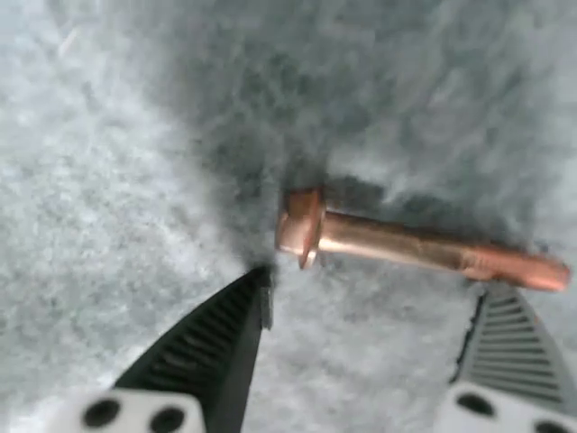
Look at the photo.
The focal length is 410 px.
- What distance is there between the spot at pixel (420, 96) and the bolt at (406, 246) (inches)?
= 1.6
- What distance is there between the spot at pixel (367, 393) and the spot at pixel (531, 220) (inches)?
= 3.3
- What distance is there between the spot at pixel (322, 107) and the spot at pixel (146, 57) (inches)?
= 1.8
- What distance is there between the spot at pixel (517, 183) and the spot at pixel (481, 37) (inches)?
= 1.6
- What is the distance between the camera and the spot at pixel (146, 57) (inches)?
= 4.0
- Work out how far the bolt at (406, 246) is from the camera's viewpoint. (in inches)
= 4.5
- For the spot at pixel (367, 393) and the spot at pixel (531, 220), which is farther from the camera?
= spot at pixel (367, 393)
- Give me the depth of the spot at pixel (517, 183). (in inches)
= 4.4
